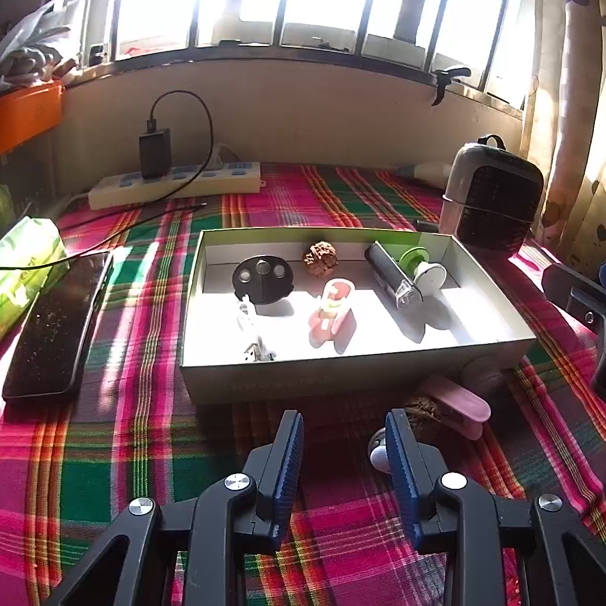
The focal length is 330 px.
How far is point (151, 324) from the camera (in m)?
0.212
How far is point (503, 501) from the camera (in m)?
0.072
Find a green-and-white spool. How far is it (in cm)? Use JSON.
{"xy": [426, 271], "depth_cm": 26.4}
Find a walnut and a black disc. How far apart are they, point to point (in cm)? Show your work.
Walnut: at (320, 258), depth ≈ 25.9 cm
Black disc: at (263, 279), depth ≈ 23.9 cm
Offset in the image plane ≈ 4.7 cm
Depth offset = 25.9 - 23.9 = 2.0 cm
Total distance = sqrt(offset in the image plane^2 + depth offset^2) = sqrt(4.7^2 + 2.0^2) = 5.1 cm
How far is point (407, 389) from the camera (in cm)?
21.1
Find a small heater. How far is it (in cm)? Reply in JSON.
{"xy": [492, 200], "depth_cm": 31.1}
